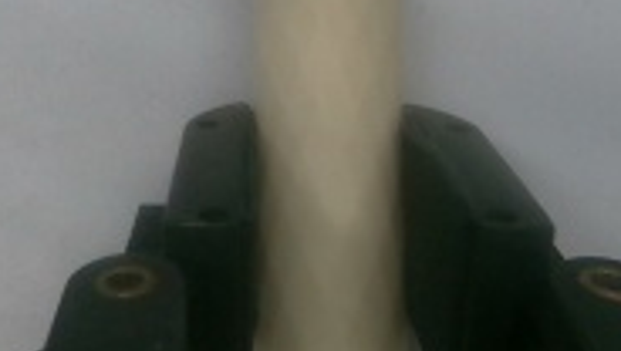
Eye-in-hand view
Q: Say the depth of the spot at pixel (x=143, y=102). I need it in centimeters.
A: 12.0 cm
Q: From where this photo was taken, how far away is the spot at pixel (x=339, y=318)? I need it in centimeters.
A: 8.6 cm
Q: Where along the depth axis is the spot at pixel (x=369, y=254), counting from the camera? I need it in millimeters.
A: 89 mm
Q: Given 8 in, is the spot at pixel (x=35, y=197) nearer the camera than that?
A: Yes
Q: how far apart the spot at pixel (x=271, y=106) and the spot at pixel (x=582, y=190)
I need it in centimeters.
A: 5.6 cm
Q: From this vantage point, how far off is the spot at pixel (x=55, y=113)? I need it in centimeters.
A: 11.9 cm
